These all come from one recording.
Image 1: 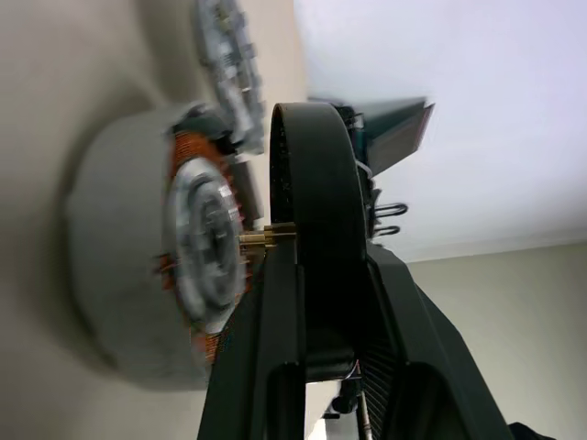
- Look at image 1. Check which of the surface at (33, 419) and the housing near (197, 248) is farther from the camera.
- The housing near (197, 248)
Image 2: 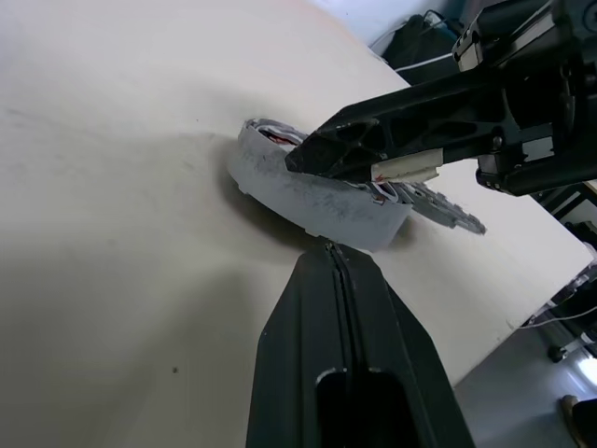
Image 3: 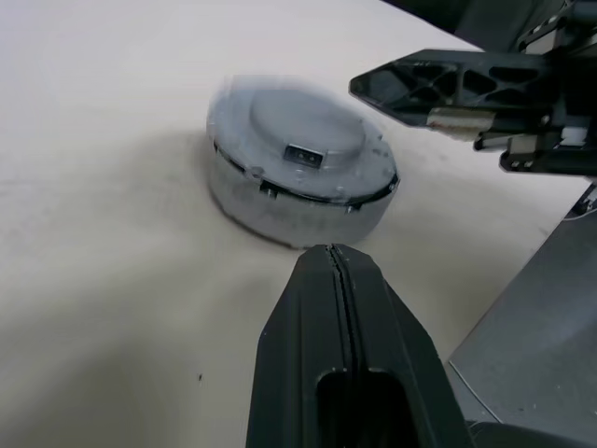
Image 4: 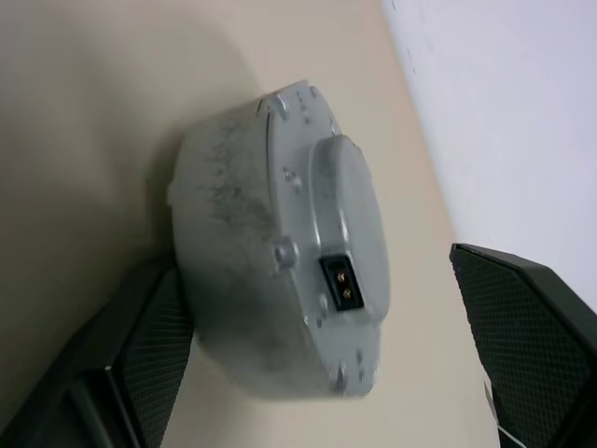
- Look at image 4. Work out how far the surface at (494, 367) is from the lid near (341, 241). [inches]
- ~1.7 inches
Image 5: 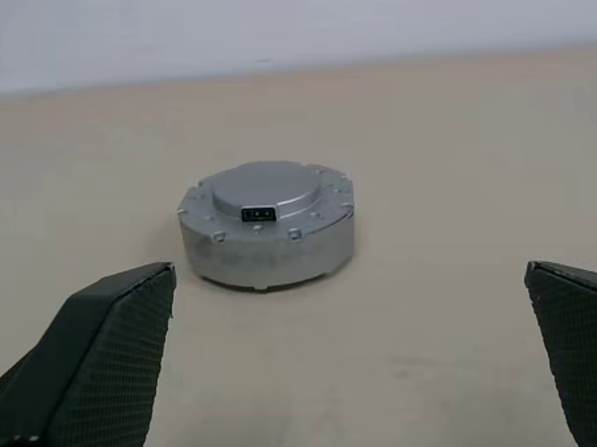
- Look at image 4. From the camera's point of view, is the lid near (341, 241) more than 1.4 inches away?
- Yes
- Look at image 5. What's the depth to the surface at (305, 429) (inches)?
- ~6.4 inches
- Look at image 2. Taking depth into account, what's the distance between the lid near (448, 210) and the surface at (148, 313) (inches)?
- ~6.7 inches
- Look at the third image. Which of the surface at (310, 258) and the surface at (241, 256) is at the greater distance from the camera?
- The surface at (241, 256)
